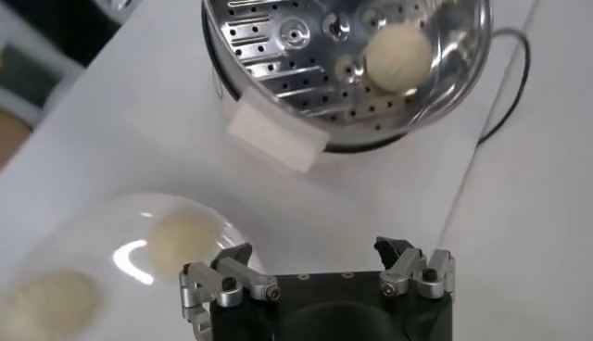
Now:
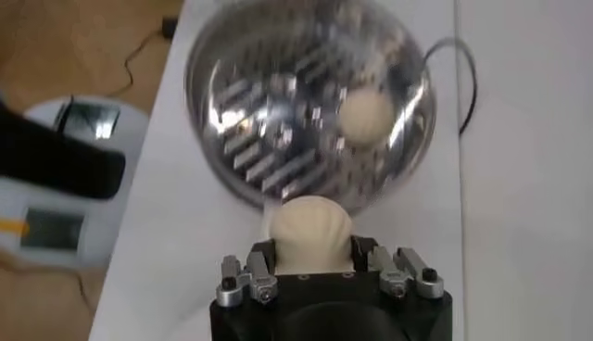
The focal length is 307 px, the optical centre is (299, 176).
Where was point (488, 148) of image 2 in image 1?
[502, 168]
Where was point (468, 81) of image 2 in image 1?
[512, 91]
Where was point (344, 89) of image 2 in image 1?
[383, 20]
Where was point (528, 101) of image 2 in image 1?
[562, 140]
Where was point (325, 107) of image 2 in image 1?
[357, 29]
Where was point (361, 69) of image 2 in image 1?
[414, 7]
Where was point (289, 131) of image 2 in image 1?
[306, 36]
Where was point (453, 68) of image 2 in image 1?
[502, 72]
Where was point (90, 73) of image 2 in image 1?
out of view
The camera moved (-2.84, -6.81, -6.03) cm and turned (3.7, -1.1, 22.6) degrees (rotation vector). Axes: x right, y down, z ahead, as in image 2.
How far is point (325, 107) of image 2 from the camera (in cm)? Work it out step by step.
Match in image 1: (357, 29)
Lens distortion: small
Corrected for the turn = (357, 29) rotated by (-3.7, 1.1, -22.6) degrees = (306, 40)
Disparity in y = 40 − 107 = -67 px
Pixels from centre = 40 − 176 = -136 px
Depth = (focal length × move down − pixels from centre × move ahead) / disparity = (307 × (-6.81) − (-136) × (-6.03)) / (-67) = (-2090.67 − 820.08) / (-67) = -2910.75 / (-67) = 43.4 cm
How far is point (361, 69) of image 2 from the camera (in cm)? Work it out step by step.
Match in image 1: (414, 7)
Lens distortion: small
Corrected for the turn = (414, 7) rotated by (-3.7, 1.1, -22.6) degrees = (348, 0)
Disparity in y = 0 − 69 = -69 px
Pixels from centre = 0 − 176 = -176 px
Depth = (focal length × move down − pixels from centre × move ahead) / disparity = (307 × (-6.81) − (-176) × (-6.03)) / (-69) = (-2090.67 − 1061.28) / (-69) = -3151.95 / (-69) = 45.7 cm
